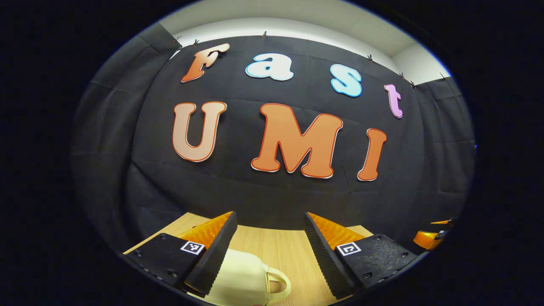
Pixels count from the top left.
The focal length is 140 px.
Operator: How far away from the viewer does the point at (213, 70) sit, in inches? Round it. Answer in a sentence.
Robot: In this image, the depth of the point at (213, 70) is roughly 13 inches.
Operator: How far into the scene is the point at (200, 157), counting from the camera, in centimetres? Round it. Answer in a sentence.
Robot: Looking through the camera, the point at (200, 157) is about 38 centimetres away.
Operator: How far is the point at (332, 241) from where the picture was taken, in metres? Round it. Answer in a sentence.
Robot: The estimated depth of the point at (332, 241) from the camera is 0.08 metres.
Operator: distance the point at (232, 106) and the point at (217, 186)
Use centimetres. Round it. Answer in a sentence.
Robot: distance from the point at (232, 106) to the point at (217, 186) is roughly 27 centimetres
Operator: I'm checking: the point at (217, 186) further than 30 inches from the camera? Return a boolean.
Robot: false
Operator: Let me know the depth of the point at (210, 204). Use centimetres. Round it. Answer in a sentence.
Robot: The camera sees the point at (210, 204) at a depth of 41 centimetres.
